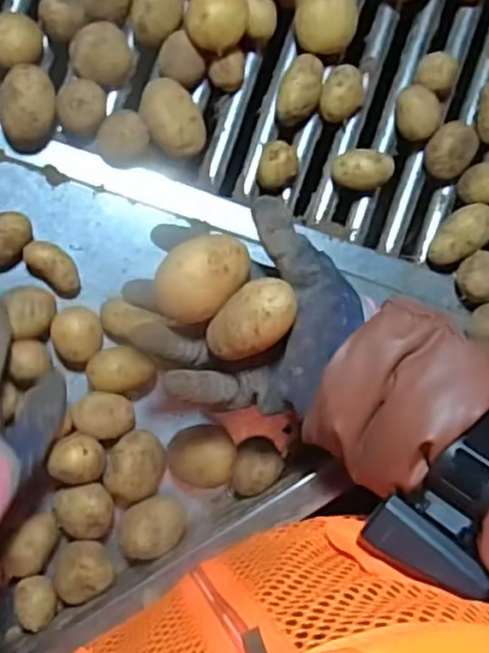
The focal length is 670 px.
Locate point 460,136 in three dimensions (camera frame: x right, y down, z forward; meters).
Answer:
(0.166, -0.146, 0.529)

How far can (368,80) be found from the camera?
1.800ft

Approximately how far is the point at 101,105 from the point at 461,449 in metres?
0.347

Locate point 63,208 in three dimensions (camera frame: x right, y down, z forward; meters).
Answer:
(-0.142, -0.092, 0.517)

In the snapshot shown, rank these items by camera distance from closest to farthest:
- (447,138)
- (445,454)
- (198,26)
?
(445,454) → (198,26) → (447,138)

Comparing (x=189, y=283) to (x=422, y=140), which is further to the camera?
(x=422, y=140)

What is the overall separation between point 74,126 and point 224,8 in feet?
0.450

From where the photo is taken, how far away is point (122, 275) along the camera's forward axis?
52.6 cm

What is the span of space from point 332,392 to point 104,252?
23.1cm

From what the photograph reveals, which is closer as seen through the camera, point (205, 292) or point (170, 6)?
point (205, 292)

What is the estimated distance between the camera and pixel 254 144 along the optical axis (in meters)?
0.541

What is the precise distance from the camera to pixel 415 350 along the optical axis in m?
0.378

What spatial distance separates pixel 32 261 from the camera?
1.618 ft

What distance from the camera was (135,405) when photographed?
0.520 metres

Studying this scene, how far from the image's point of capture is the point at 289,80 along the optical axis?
50.8 centimetres

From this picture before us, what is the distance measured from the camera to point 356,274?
544 millimetres

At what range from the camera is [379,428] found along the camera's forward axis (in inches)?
15.08

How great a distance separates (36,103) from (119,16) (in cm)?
10.0

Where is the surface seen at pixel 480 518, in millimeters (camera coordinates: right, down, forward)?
(123, 101, 355)

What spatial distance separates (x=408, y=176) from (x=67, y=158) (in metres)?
0.275

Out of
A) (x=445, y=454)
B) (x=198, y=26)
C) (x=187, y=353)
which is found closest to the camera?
(x=445, y=454)

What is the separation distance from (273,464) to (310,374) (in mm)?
133
